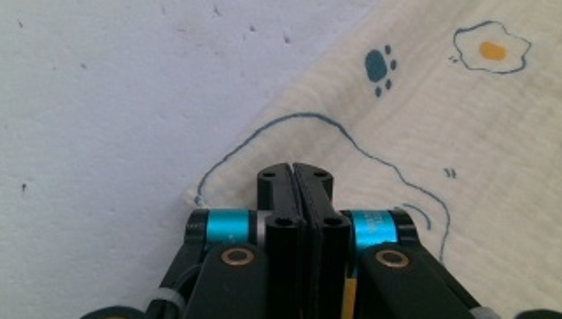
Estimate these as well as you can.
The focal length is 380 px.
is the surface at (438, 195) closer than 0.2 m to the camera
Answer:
yes
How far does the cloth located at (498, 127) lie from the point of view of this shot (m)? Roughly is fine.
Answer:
That's 0.14 m.
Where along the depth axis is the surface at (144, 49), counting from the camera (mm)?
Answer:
The camera is 136 mm from the surface at (144, 49).
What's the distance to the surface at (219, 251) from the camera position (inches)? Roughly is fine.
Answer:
Estimated at 3 in.
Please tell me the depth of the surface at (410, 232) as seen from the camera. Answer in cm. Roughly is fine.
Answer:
It's about 8 cm away.
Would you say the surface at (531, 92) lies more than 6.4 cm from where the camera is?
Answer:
yes
